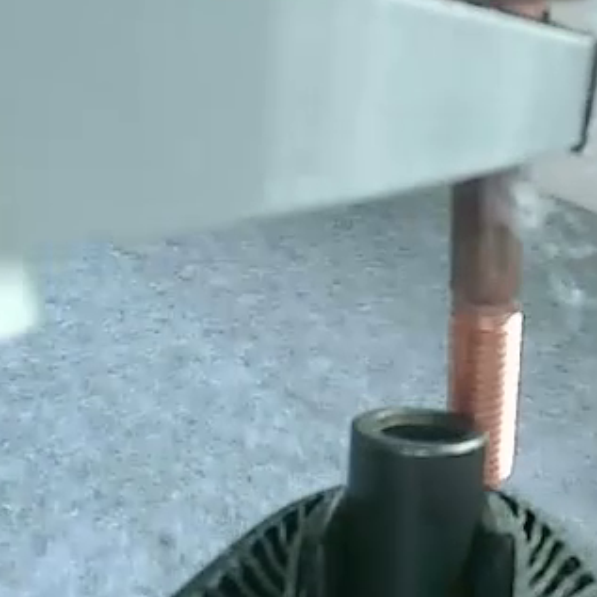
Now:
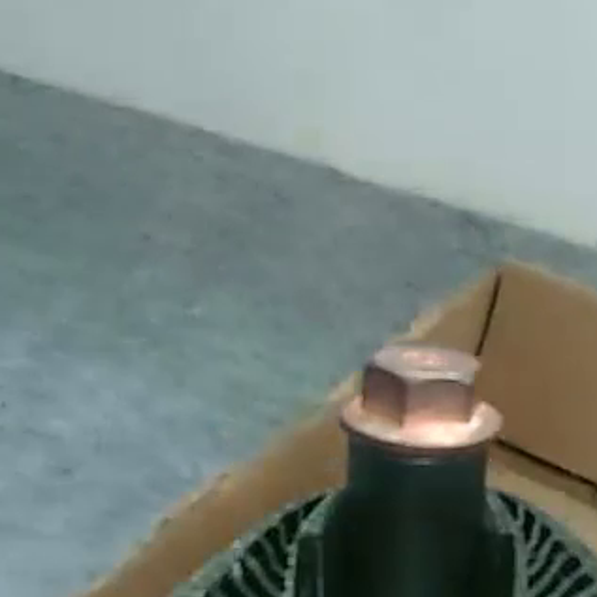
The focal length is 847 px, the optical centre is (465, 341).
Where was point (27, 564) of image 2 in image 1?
[575, 444]
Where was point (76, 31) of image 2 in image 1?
[564, 154]
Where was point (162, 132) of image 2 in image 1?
out of view
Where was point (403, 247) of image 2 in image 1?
out of view
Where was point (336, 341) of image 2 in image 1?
out of view
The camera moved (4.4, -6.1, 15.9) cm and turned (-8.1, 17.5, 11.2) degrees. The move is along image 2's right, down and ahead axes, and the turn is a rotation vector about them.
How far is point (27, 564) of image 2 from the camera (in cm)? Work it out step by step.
In image 1: (575, 444)
Lens distortion: small
Without the rotation = (575, 444) rotated by (8.1, -17.5, -11.2) degrees = (322, 326)
Parallax in x = 322 - 27 = 295 px
Pixels from centre = 322 - 465 = -143 px
Depth = (focal length · move right - pixels from centre · move ahead) / parallax = (847 · 4.4 - (-143) · 15.9) / 295 = (3726.8 - (-2273.7)) / 295 = 6000.5 / 295 = 20.3 cm
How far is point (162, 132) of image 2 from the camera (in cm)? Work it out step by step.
In image 1: out of view, so can't triangulate
Depth by eye ≈ 40.9 cm
